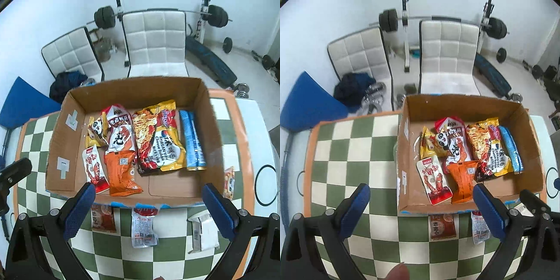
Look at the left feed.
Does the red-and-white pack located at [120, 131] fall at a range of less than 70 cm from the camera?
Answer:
yes
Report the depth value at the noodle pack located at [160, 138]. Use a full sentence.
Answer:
The camera sees the noodle pack located at [160, 138] at a depth of 27.8 cm.
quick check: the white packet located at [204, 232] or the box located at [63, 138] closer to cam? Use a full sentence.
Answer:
Comparing the white packet located at [204, 232] and the box located at [63, 138], the smaller distance from the camera belongs to the white packet.
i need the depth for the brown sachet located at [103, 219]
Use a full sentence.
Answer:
From the viewpoint of this photo, the brown sachet located at [103, 219] is 27.1 cm away.
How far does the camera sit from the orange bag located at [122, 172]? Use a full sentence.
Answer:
The orange bag located at [122, 172] appears at a camera distance of 26.5 cm.
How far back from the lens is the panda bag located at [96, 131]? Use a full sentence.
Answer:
The image puts the panda bag located at [96, 131] at a depth of 29.5 cm.
